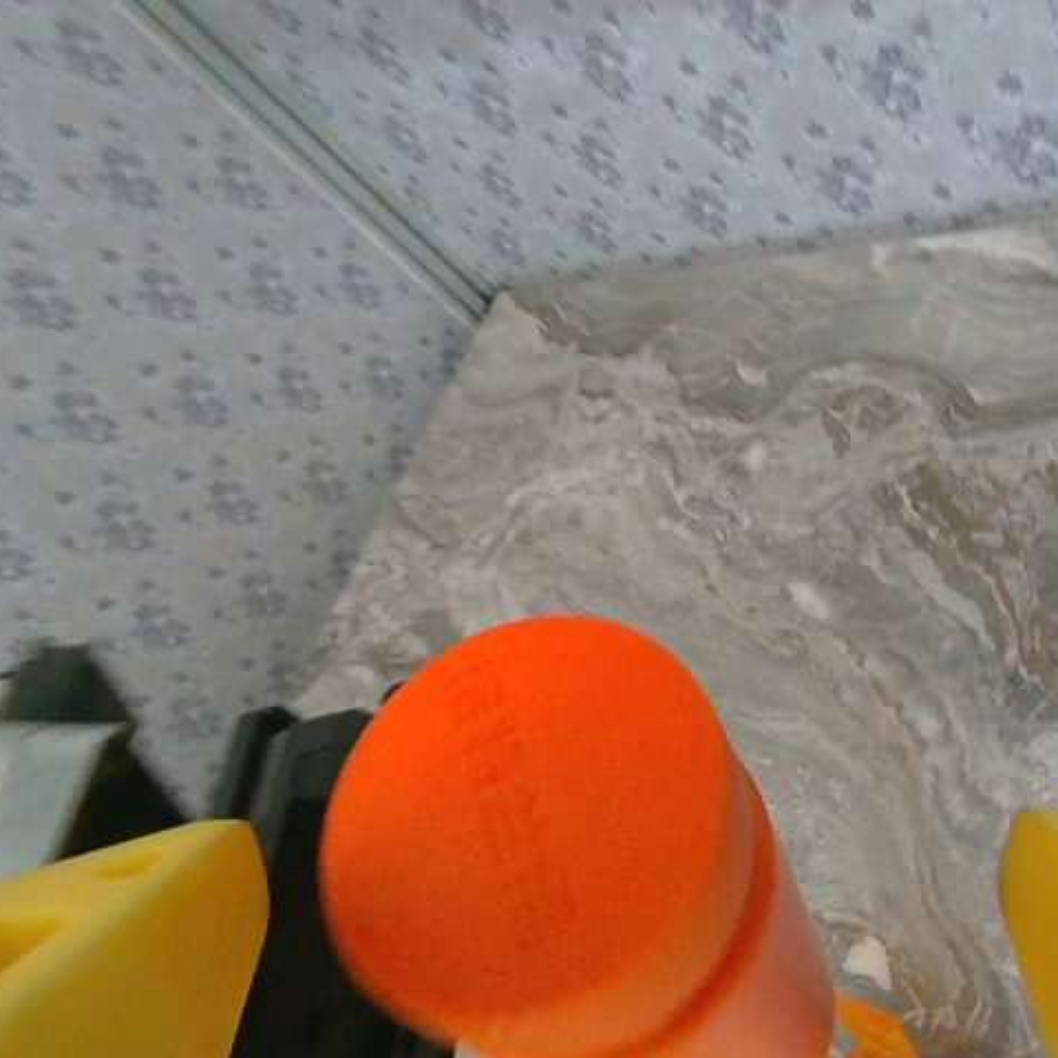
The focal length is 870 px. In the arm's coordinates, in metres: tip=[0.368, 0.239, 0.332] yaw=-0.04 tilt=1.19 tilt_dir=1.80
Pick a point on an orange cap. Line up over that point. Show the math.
Orange cap: at (533, 818)
Going straight down, the gripper lands at: (633, 857)
Gap right in the image ≈ -0.010 m
Gap up in the image ≈ 0.006 m
Image right, in the arm's axes = (cos(yaw), sin(yaw)) = (cos(-0.04), sin(-0.04)) = (0.999, -0.040)
Image up, in the arm's axes = (-sin(yaw), cos(yaw)) = (0.040, 0.999)
Move = gap right · image right + gap up · image up = -0.010 · (0.999, -0.040) + 0.006 · (0.040, 0.999) = (-0.010, 0.006) m
Target = tip + move = (0.368, 0.239) + (-0.010, 0.006) = (0.358, 0.245) m
Distance to move = √((-0.010)² + 0.006²) = 0.012 m
Lined up to begin with (within 0.02 m)? 0.012 < 0.02, so yes
